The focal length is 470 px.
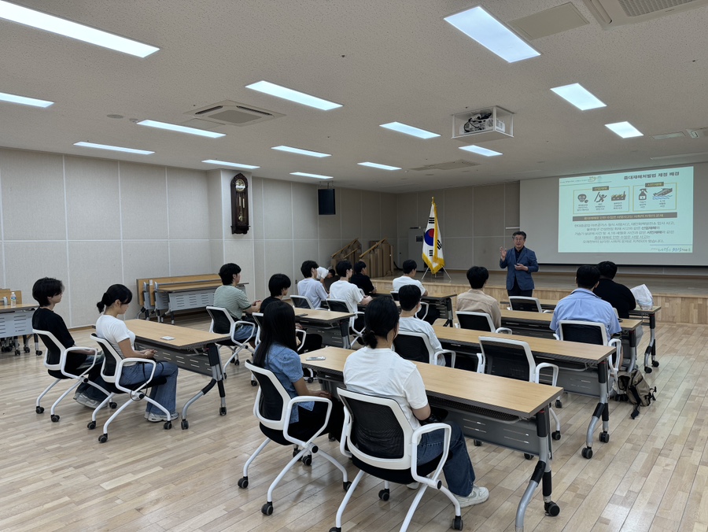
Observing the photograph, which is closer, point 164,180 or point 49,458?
point 49,458

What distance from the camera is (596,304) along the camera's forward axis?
386cm

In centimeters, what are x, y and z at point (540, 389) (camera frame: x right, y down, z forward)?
(96, 64, 241)

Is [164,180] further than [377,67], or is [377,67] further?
[164,180]

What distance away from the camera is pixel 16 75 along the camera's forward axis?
4.17 m

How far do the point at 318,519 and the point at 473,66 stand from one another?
12.3ft

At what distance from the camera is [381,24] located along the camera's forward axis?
3.35 metres

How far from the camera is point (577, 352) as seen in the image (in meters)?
3.14

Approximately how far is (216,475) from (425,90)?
3963 mm

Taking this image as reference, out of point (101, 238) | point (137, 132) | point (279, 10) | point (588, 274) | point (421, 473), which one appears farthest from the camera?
point (101, 238)

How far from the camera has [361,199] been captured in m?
14.2

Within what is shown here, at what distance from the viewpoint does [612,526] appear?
2.38 meters

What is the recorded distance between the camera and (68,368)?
154 inches

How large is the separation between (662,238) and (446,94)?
7945mm

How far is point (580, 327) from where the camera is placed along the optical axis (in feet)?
12.5

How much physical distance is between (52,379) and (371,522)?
459 centimetres

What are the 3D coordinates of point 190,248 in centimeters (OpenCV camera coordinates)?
(-349, -38, 1002)

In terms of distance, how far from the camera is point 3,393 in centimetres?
481

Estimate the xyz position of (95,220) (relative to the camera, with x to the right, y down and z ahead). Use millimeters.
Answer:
(-4713, -825, 8539)

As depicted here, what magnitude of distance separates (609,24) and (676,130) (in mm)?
4915

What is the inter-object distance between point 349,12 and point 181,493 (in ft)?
10.7

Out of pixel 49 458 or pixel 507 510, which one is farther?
pixel 49 458

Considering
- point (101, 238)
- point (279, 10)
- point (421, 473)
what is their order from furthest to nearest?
point (101, 238) > point (279, 10) > point (421, 473)
